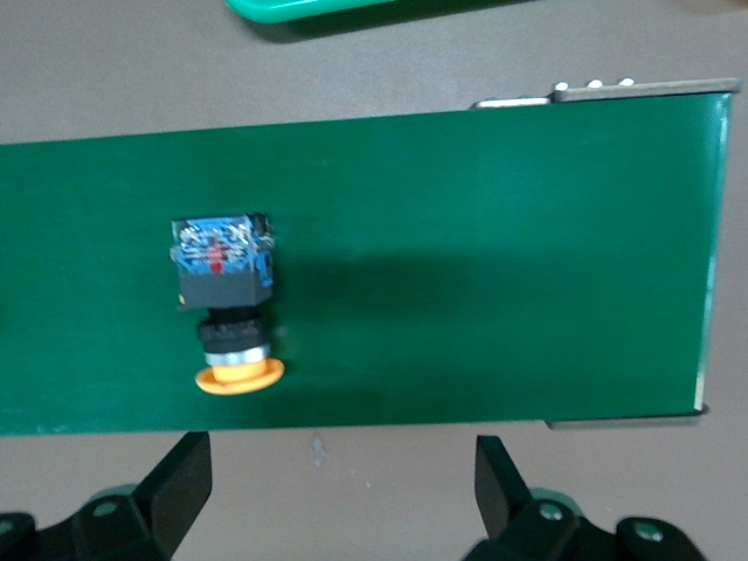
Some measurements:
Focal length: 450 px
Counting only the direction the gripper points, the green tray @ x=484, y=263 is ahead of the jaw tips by 0.05 meters.
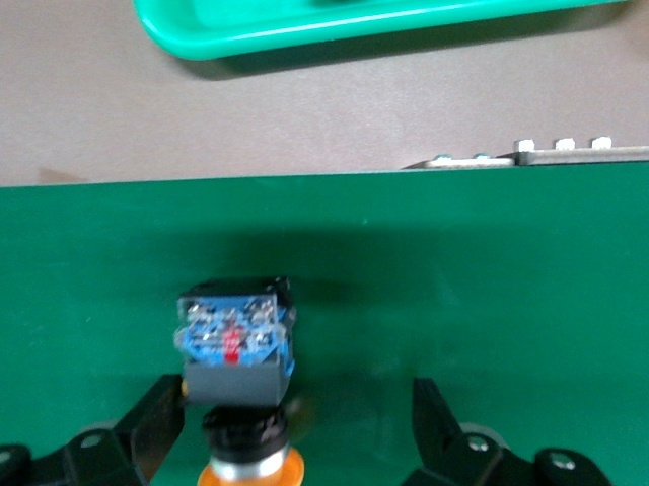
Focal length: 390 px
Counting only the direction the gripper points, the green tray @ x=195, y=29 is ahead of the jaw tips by 0.05 meters.
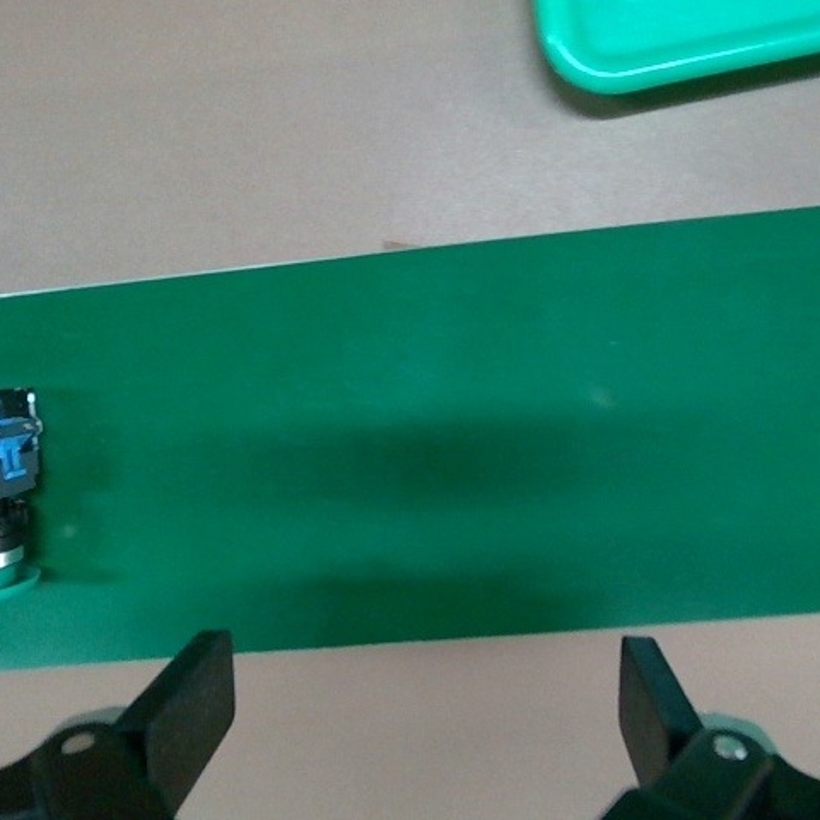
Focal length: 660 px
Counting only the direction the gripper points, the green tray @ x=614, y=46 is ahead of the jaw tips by 0.14 meters.
